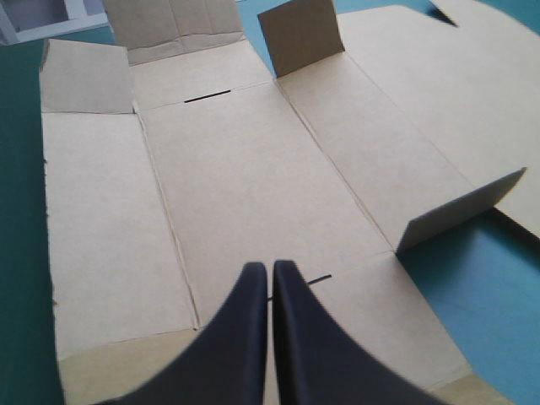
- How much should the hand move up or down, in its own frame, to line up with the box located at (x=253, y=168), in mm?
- Move the gripper 70 mm down.
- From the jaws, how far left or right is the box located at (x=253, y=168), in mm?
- I'd say 13 mm left.
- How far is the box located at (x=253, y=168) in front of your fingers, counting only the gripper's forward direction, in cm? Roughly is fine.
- I'd say 31 cm.
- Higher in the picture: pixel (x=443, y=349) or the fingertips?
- The fingertips are higher in the picture.
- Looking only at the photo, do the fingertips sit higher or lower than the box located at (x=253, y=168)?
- The fingertips are lower in the photo.
